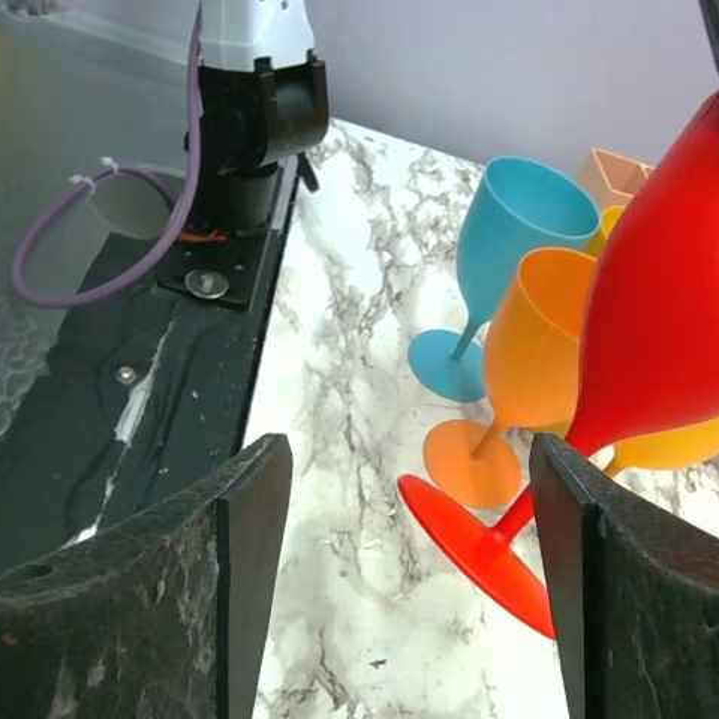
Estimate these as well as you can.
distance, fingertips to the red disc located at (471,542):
2.5 inches
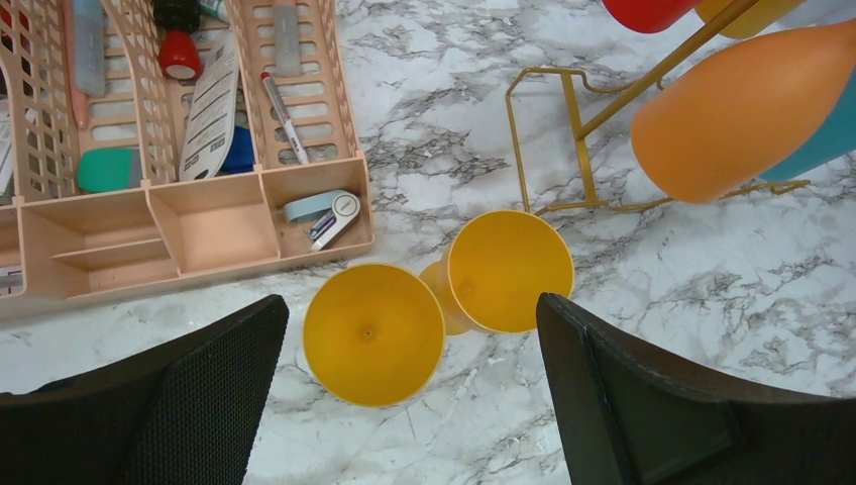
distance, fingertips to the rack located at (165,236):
10.8 inches
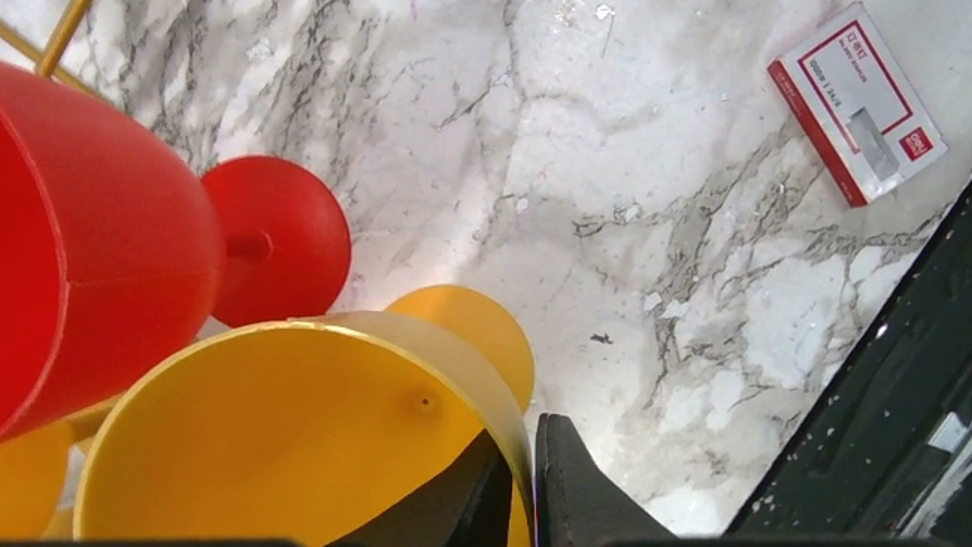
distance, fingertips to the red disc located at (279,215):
7.0 inches
